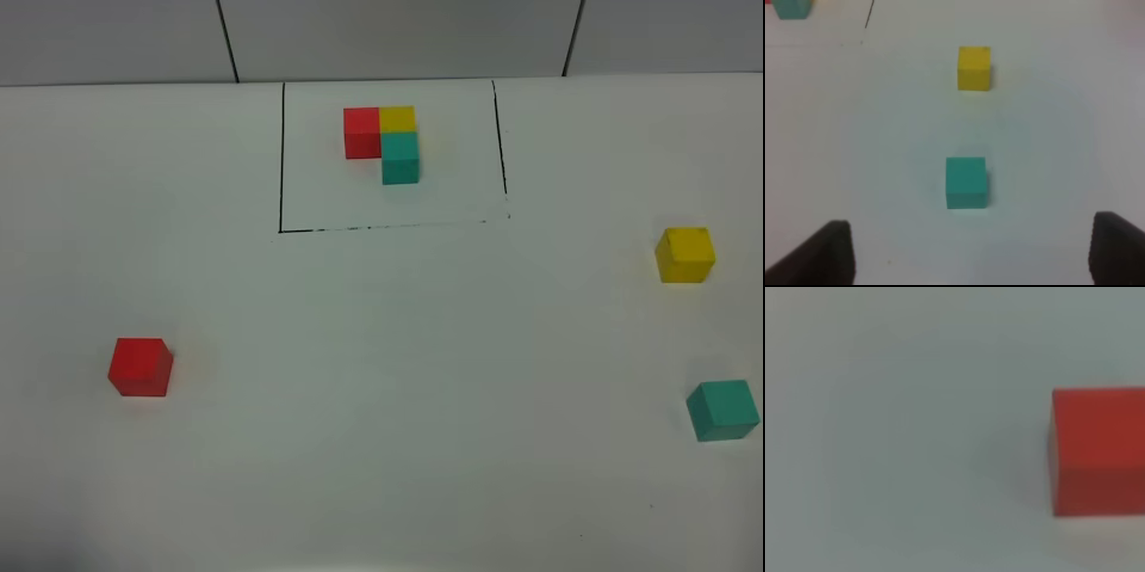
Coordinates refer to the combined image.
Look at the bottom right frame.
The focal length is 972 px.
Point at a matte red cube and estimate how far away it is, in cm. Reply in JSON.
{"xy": [1105, 452], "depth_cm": 37.0}
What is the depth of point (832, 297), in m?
0.464
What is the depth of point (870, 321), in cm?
45.6
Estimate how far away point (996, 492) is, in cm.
40.6
